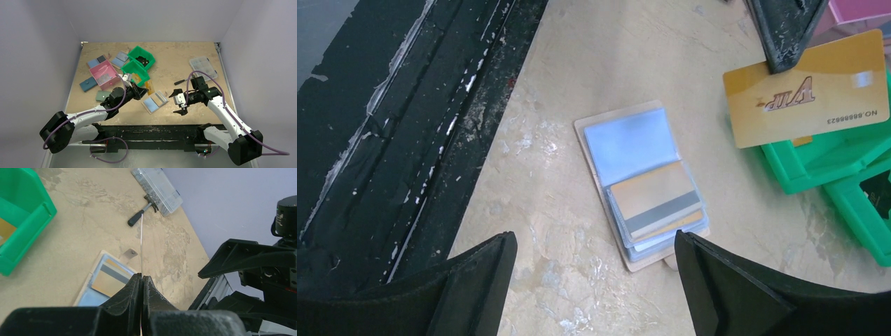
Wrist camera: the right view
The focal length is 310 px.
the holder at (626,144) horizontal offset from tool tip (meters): right: 0.03
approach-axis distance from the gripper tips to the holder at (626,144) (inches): 6
